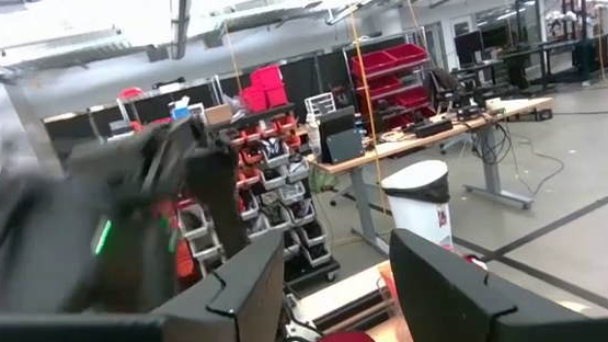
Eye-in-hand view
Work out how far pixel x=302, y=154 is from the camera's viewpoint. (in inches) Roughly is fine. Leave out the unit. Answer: 98
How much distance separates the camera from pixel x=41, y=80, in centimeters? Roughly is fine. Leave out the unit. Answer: 441
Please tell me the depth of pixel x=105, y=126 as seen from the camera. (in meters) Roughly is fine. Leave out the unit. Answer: 4.27
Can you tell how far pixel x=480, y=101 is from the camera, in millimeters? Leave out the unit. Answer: 2702
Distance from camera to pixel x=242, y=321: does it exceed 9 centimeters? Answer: Nope.
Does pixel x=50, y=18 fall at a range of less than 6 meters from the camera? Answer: Yep.
